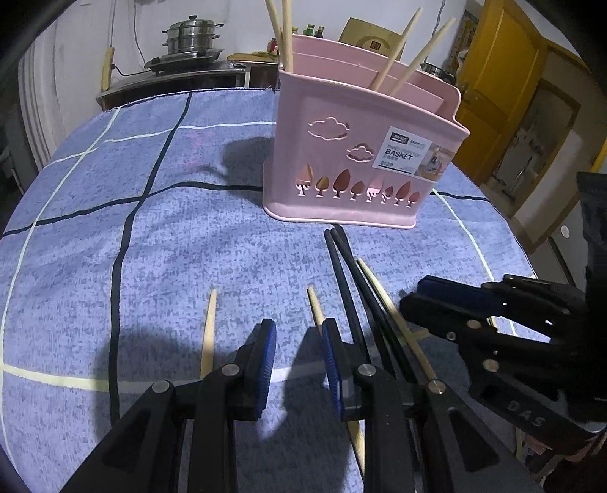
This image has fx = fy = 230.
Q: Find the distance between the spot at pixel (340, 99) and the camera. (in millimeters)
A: 107 mm
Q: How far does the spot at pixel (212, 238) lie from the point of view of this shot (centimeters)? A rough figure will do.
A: 15 cm
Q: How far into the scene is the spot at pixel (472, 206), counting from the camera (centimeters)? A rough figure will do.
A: 27 cm
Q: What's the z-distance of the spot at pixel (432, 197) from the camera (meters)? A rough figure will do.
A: 0.25 m
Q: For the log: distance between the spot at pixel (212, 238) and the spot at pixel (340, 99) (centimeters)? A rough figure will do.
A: 12 cm
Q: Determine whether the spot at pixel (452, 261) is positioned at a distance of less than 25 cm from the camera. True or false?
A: True
